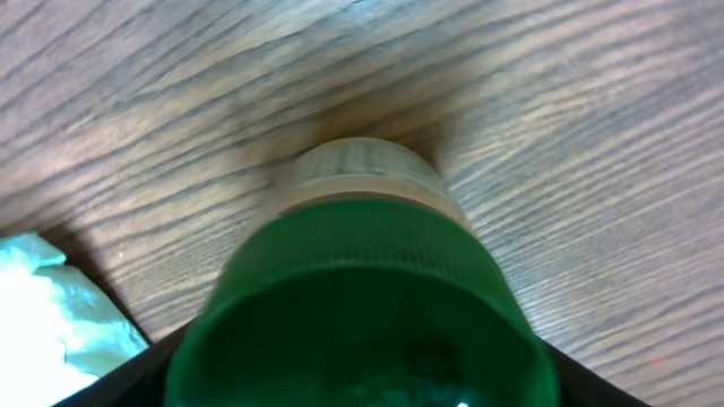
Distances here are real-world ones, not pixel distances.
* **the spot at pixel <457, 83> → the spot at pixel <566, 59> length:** 1.4 in
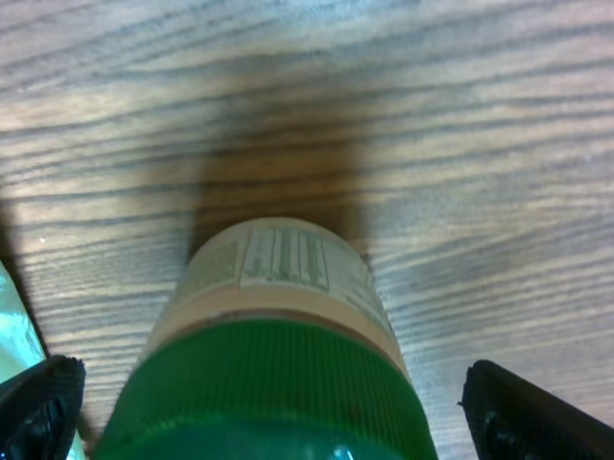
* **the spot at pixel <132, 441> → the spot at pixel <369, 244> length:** 3.8 in
